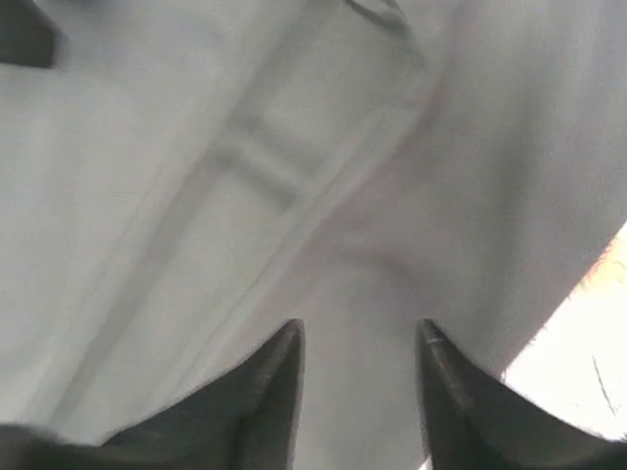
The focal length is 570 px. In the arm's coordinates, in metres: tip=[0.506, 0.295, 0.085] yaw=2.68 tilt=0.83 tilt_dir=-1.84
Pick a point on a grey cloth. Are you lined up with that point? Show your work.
Grey cloth: pixel (365, 121)
Spot straight below the gripper: (395, 299)
Gap right in the image ≈ -0.011 m
Gap up in the image ≈ 0.065 m
Image right, in the arm's axes = (cos(yaw), sin(yaw)) = (cos(2.68), sin(2.68)) = (-0.895, 0.445)
Image up, in the arm's axes = (-sin(yaw), cos(yaw)) = (-0.445, -0.895)
Move = gap right × image right + gap up × image up = -0.011 × (-0.895, 0.445) + 0.065 × (-0.445, -0.895) = (-0.019, -0.063) m
Target = tip + move = (0.506, 0.295) + (-0.019, -0.063) = (0.487, 0.232) m
Distance to move = √((-0.019)² + (-0.063)²) = 0.066 m
Lined up (within 0.02 m)? 0.066 ≥ 0.02, so no
